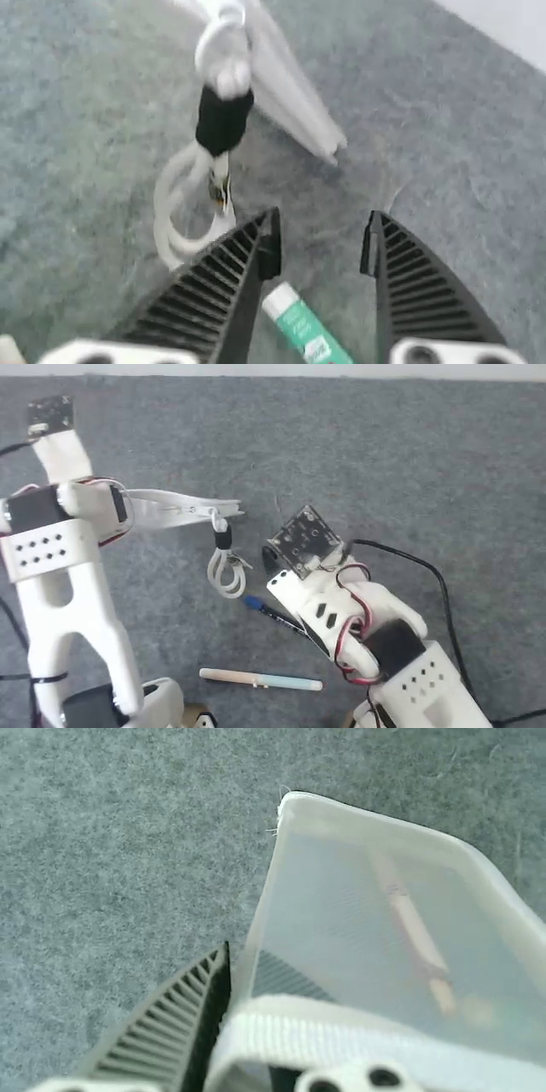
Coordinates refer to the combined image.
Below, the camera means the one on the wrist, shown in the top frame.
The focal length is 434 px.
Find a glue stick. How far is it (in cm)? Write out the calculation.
Position in the image: (298, 329)
Endpoints: (292, 344), (320, 321)
Size in the image = sqrt((320 - 292)^2 + (344 - 321)^2) = 36 px
Real size: about 2.0 cm
Distance from the camera = focal length * real size / size in the image = 434 * 2.0 / 36 = 24.1 cm
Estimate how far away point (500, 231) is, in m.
0.301
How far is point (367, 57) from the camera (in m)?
0.373
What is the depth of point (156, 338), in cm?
7.8
